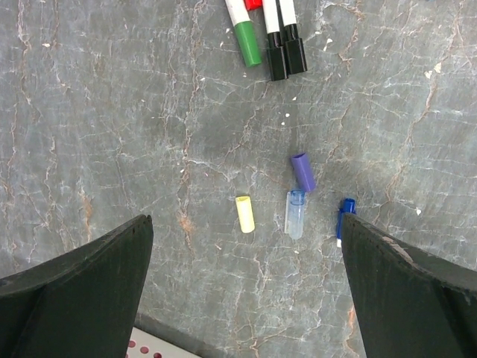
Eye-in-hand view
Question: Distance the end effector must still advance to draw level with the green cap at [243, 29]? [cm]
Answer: 14.7

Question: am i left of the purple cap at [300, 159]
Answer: Yes.

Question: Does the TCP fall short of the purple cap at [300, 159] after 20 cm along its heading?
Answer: No.

